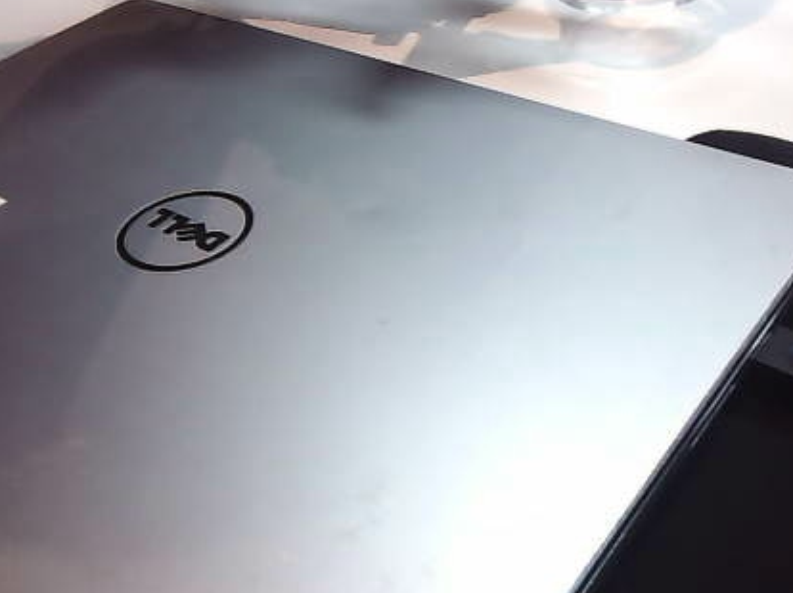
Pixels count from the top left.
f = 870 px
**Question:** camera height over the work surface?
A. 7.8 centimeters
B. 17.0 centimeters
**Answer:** B

